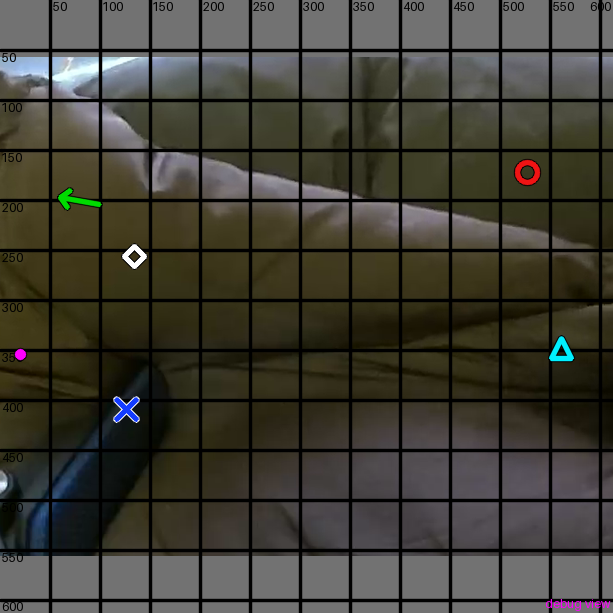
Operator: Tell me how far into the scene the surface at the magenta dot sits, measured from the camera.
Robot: About 10.4 cm
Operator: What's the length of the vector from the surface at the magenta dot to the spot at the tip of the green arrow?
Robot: About 3.3 cm
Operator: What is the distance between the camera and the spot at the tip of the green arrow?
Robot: About 9.5 cm
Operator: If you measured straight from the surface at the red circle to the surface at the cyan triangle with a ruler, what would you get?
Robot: About 3.9 cm
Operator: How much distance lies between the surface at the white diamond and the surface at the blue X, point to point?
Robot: About 2.6 cm
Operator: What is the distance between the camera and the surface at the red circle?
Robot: About 10.6 cm
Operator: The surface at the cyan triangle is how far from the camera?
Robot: About 8.9 cm
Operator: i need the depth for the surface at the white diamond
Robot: About 9.4 cm
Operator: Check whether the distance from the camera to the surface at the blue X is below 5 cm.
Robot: No
